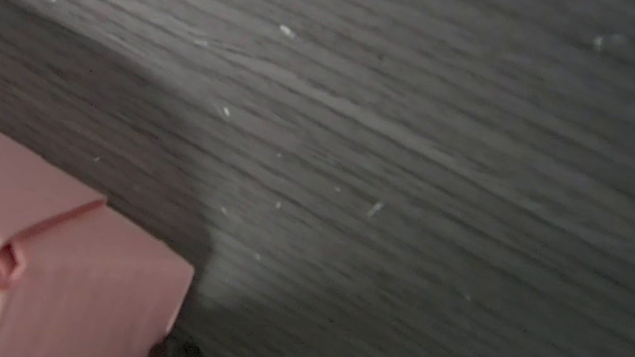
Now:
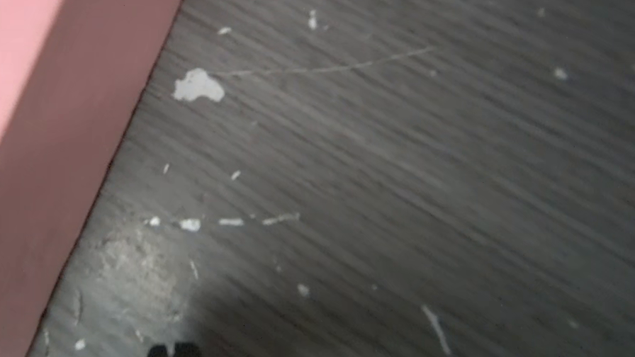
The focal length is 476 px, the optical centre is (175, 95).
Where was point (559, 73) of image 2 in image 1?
out of view
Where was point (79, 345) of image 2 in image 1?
out of view
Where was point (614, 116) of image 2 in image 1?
out of view
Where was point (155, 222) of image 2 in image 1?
out of view
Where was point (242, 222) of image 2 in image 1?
out of view
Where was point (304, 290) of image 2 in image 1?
out of view
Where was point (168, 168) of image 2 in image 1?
out of view
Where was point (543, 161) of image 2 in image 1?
out of view
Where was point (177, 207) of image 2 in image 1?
out of view
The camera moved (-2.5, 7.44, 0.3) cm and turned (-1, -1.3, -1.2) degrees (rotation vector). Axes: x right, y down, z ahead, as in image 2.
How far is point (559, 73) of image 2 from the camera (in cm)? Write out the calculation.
Match in image 1: out of view, so can't triangulate
Depth ≈ 8.7 cm
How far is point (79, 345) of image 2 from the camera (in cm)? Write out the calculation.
Match in image 1: out of view, so can't triangulate
Depth ≈ 11.2 cm
